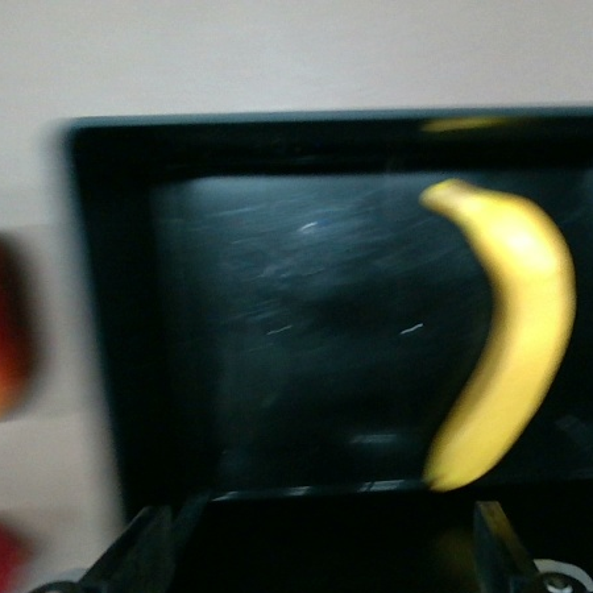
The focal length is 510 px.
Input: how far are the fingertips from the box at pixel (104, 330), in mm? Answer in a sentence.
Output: From the end effector fingertips to the box at pixel (104, 330) it is 139 mm.
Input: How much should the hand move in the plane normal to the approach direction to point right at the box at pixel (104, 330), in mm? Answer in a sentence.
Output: In the gripper's own frame, pointing the fingers straight at the box at pixel (104, 330) calls for a shift of 106 mm to the left and 52 mm up.
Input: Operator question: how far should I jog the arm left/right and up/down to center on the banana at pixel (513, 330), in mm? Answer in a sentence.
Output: Aligning the claw with the banana at pixel (513, 330) in the gripper's frame takes 100 mm to the right and 46 mm up.
